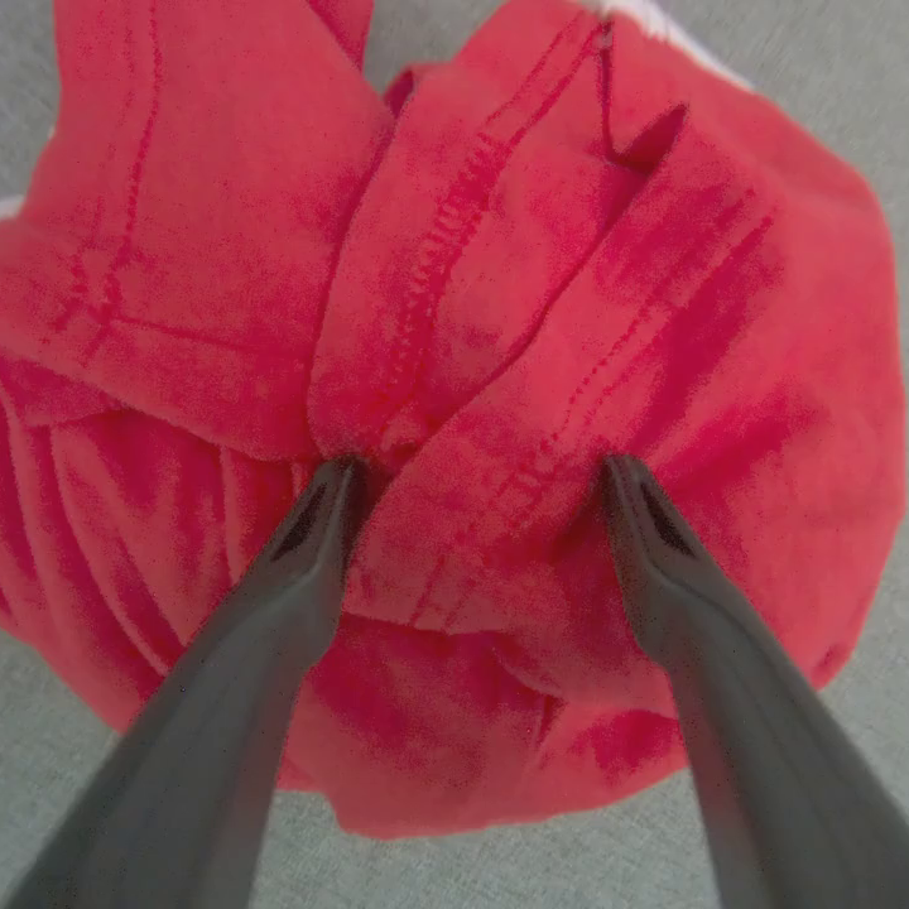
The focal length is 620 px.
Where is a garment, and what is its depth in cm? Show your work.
Pixel: (496, 273)
Edge pixels: (16, 212), (871, 594)
Span in the image = sqrt((871 - 16)^2 + (594 - 212)^2) = 936 px
True span ≈ 17.9 cm
Distance from the camera = focal length * true span / span in the image = 620 * 17.9 / 936 = 11.9 cm
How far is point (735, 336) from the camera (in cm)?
11.3
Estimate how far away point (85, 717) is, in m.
0.140
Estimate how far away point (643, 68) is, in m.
0.118
